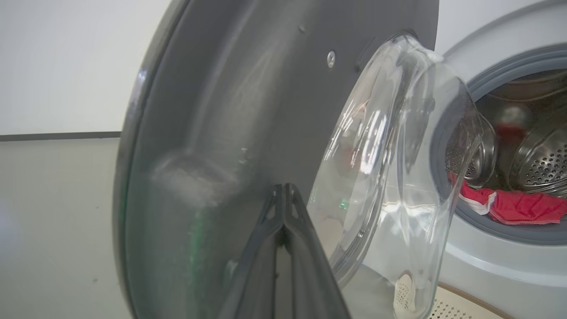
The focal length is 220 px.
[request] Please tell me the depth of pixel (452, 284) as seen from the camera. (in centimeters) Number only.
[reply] 46.2
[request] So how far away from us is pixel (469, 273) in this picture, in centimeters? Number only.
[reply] 43.2
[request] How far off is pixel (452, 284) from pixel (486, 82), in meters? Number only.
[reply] 0.431
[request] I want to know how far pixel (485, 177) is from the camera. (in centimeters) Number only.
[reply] 65.0
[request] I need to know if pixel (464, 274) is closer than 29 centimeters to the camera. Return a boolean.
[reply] False
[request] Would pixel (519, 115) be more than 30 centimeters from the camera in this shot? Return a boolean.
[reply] True
